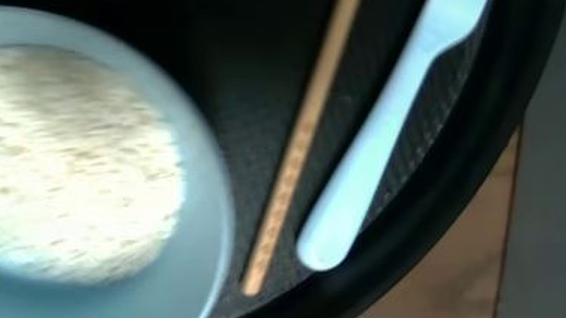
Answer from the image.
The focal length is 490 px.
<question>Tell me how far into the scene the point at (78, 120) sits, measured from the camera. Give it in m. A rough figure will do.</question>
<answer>0.16</answer>
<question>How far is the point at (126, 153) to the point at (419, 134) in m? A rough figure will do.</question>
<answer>0.11</answer>
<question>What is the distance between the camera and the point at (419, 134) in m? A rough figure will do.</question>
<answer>0.20</answer>
